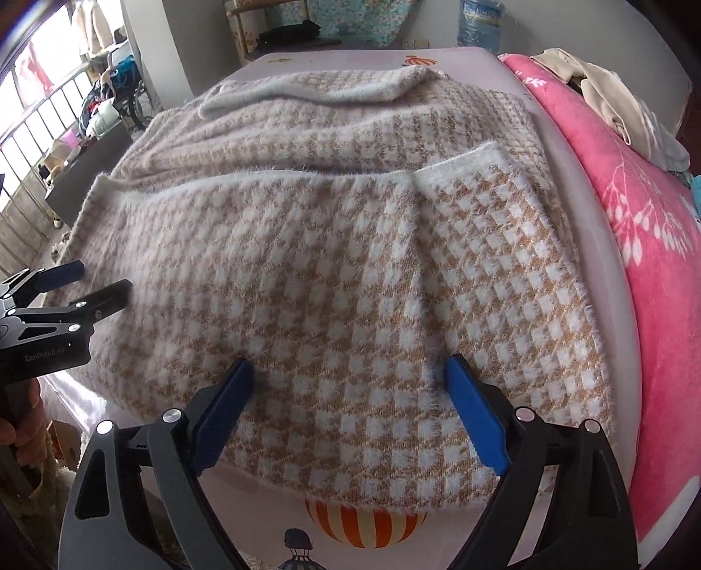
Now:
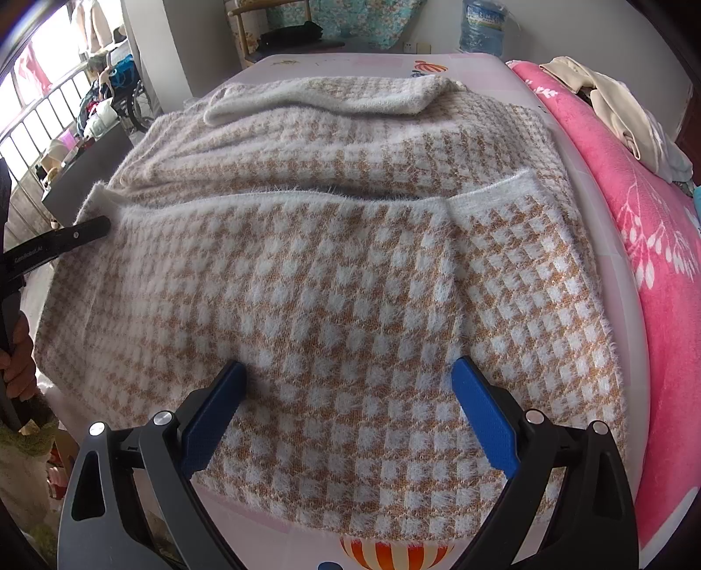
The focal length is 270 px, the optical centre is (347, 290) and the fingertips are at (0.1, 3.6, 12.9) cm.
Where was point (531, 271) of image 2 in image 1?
[498, 236]
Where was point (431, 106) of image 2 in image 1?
[409, 93]
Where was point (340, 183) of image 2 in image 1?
[313, 161]
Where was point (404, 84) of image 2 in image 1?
[385, 75]
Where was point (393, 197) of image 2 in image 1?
[361, 172]
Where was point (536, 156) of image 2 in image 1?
[512, 136]
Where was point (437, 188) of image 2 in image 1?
[403, 162]
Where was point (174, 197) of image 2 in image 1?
[169, 183]
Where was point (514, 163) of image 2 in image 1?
[485, 140]
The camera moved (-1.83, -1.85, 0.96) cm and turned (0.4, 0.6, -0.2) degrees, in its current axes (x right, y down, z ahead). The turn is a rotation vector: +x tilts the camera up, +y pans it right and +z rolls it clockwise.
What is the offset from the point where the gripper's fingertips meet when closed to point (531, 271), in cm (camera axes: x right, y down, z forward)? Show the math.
In image 1: (498, 236)
Lens distortion: too large to triangulate
Depth ~ 12.1 cm
Right of the camera ~ 9.9 cm
Down from the camera ~ -1.0 cm
Offset = (right, down, depth) - fingertips = (9.9, -1.0, 12.1) - (0.1, 3.6, 12.9) = (9.8, -4.6, -0.8) cm
Is that point where the fingertips would close? no
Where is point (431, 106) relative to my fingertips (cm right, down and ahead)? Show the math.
In image 1: (409, 93)
Lens distortion: too large to triangulate
Depth ~ 18.8 cm
Right of the camera ~ 7.3 cm
Down from the camera ~ -16.1 cm
Offset = (right, down, depth) - fingertips = (7.3, -16.1, 18.8) - (0.1, 3.6, 12.9) = (7.2, -19.7, 5.9) cm
Is that point where the fingertips would close? no
